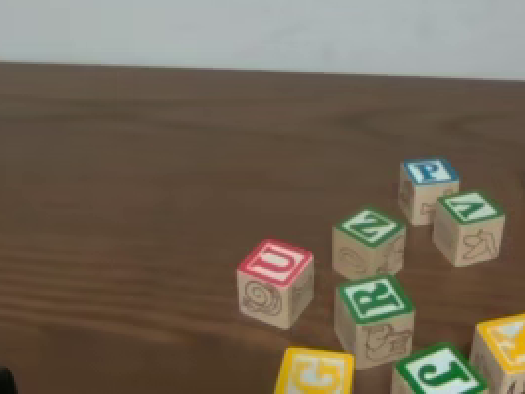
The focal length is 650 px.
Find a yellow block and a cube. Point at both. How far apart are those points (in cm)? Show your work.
Yellow block: at (317, 373), depth ≈ 26.9 cm
Cube: at (516, 353), depth ≈ 27.9 cm
Difference across the image ≈ 8.6 cm
Depth difference = 27.9 − 26.9 = 1.0 cm
Straight-line distance = √(difference across the image² + depth difference²) = √(8.6² + 1.0²) = 8.7 cm
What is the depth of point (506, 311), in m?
0.344
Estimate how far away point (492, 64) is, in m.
0.605
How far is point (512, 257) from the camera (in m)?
0.382
